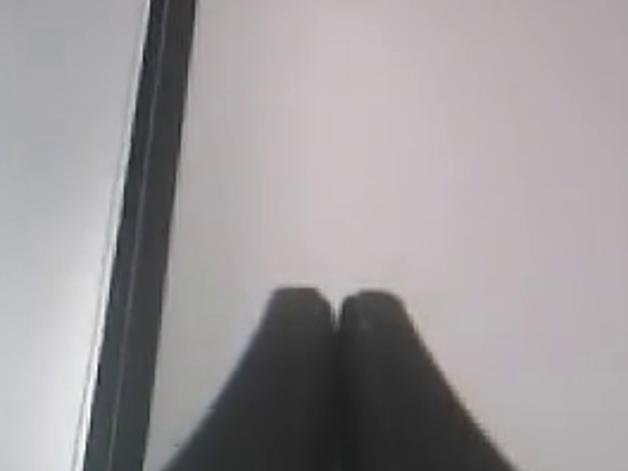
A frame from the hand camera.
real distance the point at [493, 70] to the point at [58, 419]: 2.4 ft
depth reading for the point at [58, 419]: 5.3 ft
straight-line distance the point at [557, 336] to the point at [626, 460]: 0.5 ft
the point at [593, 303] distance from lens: 4.2 ft
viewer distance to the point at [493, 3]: 4.8 ft
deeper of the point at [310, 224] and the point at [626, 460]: the point at [310, 224]
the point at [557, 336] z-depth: 4.2 ft
